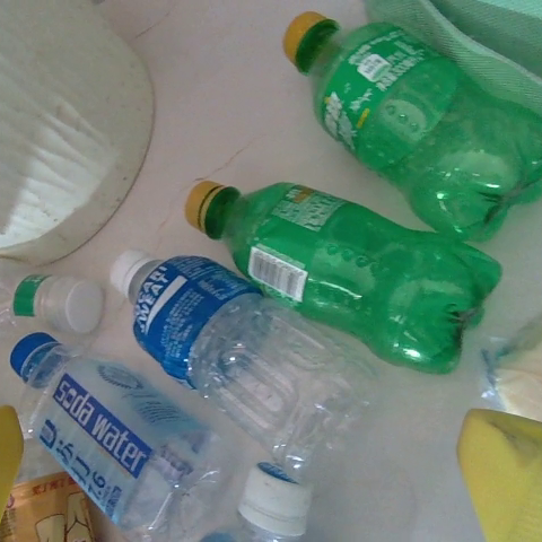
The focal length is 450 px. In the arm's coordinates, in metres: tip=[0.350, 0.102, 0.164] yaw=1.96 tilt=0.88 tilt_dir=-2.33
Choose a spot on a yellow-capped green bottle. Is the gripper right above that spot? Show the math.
Yellow-capped green bottle: at (468, 155)
Where the gripper would land: (359, 422)
Gap right in the image ≈ 0.057 m
Gap up in the image ≈ 0.104 m
Image right, in the arm's axes = (cos(yaw), sin(yaw)) = (cos(1.96), sin(1.96)) = (-0.379, 0.925)
Image up, in the arm's axes = (-sin(yaw), cos(yaw)) = (-0.925, -0.379)
Move = gap right × image right + gap up × image up = 0.057 × (-0.379, 0.925) + 0.104 × (-0.925, -0.379) = (-0.118, 0.013) m
Goal = tip + move = (0.350, 0.102) + (-0.118, 0.013) = (0.232, 0.115) m
Length of the move = √((-0.118)² + 0.013²) = 0.119 m
Lined up (within 0.02 m)? 0.119 ≥ 0.02, so no
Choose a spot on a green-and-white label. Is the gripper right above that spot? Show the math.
Green-and-white label: at (24, 302)
Where the gripper would land: (359, 422)
Gap right in the image ≈ -0.217 m
Gap up in the image ≈ 0.074 m
Image right, in the arm's axes = (cos(yaw), sin(yaw)) = (cos(1.96), sin(1.96)) = (-0.379, 0.925)
Image up, in the arm's axes = (-sin(yaw), cos(yaw)) = (-0.925, -0.379)
Move = gap right × image right + gap up × image up = -0.217 × (-0.379, 0.925) + 0.074 × (-0.925, -0.379) = (0.014, -0.229) m
Goal = tip + move = (0.350, 0.102) + (0.014, -0.229) = (0.364, -0.127) m
Length of the move = √(0.014² + (-0.229)²) = 0.229 m
Lined up (within 0.02 m)? 0.229 ≥ 0.02, so no
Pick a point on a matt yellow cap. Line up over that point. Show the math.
Matt yellow cap: at (204, 191)
Where the gripper would land: (359, 422)
Gap right in the image ≈ -0.074 m
Gap up in the image ≈ 0.123 m
Image right, in the arm's axes = (cos(yaw), sin(yaw)) = (cos(1.96), sin(1.96)) = (-0.379, 0.925)
Image up, in the arm's axes = (-sin(yaw), cos(yaw)) = (-0.925, -0.379)
Move = gap right × image right + gap up × image up = -0.074 × (-0.379, 0.925) + 0.123 × (-0.925, -0.379) = (-0.086, -0.115) m
Goal = tip + move = (0.350, 0.102) + (-0.086, -0.115) = (0.264, -0.013) m
Length of the move = √((-0.086)² + (-0.115)²) = 0.144 m
Lined up to begin with (within 0.02 m)? 0.144 ≥ 0.02, so no
